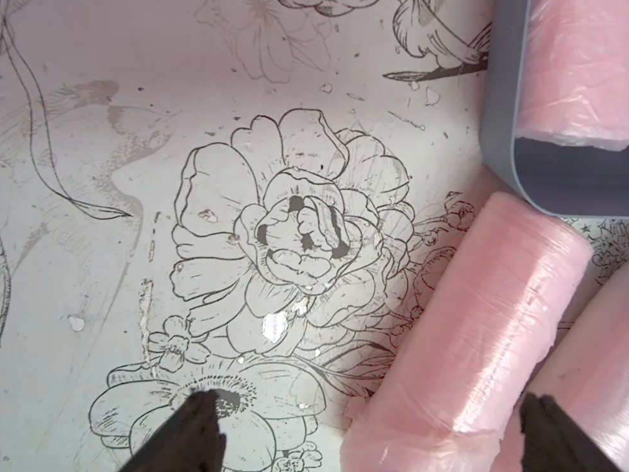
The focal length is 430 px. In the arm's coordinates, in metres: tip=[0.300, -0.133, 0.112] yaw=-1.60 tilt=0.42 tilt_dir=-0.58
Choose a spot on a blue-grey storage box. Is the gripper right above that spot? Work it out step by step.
Blue-grey storage box: at (575, 180)
Going straight down, the gripper lands at: (323, 268)
Error right in the image ≈ 0.124 m
Error up in the image ≈ 0.036 m
Image right, in the arm's axes = (cos(yaw), sin(yaw)) = (cos(-1.60), sin(-1.60)) = (-0.029, -1.000)
Image up, in the arm's axes = (-sin(yaw), cos(yaw)) = (1.000, -0.029)
Move = error right × image right + error up × image up = 0.124 × (-0.029, -1.000) + 0.036 × (1.000, -0.029) = (0.032, -0.125) m
Target = tip + move = (0.300, -0.133) + (0.032, -0.125) = (0.332, -0.258) m
Length of the move = √(0.032² + (-0.125)²) = 0.129 m
Lined up (within 0.02 m)? 0.129 ≥ 0.02, so no
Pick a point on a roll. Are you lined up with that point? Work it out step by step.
Roll: at (422, 443)
Going straight down, the gripper lands at: (323, 268)
Error right in the image ≈ 0.033 m
Error up in the image ≈ -0.053 m
Image right, in the arm's axes = (cos(yaw), sin(yaw)) = (cos(-1.60), sin(-1.60)) = (-0.029, -1.000)
Image up, in the arm's axes = (-sin(yaw), cos(yaw)) = (1.000, -0.029)
Move = error right × image right + error up × image up = 0.033 × (-0.029, -1.000) + (-0.053) × (1.000, -0.029) = (-0.054, -0.031) m
Target = tip + move = (0.300, -0.133) + (-0.054, -0.031) = (0.246, -0.164) m
Length of the move = √((-0.054)² + (-0.031)²) = 0.062 m
Lined up (within 0.02 m)? 0.062 ≥ 0.02, so no
